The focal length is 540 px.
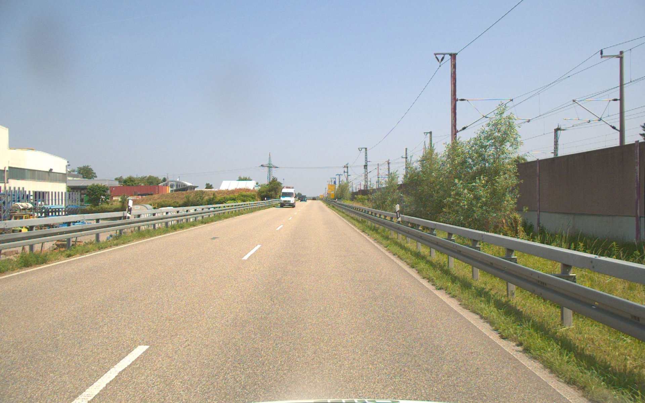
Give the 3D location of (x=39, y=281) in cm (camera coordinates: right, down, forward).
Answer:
(-500, 138, 941)

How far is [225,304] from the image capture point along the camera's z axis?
7608 millimetres

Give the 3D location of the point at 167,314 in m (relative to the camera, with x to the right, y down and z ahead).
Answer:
(-2.04, 1.41, 6.91)

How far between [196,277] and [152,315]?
331 cm

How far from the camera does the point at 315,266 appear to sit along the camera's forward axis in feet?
39.5

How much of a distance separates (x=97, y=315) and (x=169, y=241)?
35.7ft

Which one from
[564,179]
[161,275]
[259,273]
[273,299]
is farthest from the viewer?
[564,179]

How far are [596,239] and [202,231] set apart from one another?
1513cm

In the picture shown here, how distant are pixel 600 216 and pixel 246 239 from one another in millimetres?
12432

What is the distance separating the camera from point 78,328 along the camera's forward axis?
19.9 ft

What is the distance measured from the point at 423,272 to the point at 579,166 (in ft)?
41.2

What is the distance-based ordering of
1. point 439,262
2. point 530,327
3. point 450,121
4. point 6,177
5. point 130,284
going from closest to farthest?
point 530,327, point 130,284, point 439,262, point 450,121, point 6,177

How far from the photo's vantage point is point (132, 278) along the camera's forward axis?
9779 millimetres

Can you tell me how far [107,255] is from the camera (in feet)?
43.9

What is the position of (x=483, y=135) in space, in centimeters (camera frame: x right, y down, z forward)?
(587, -226, 2048)

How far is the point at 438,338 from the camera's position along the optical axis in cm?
600

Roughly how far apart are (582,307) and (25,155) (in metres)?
81.8

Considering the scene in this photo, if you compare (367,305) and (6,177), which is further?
(6,177)

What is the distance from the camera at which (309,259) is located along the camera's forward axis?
43.4 feet

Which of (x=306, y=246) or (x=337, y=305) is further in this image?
(x=306, y=246)

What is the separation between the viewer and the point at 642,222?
54.6 feet

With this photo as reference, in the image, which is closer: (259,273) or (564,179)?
(259,273)

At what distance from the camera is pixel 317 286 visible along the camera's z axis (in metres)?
9.34
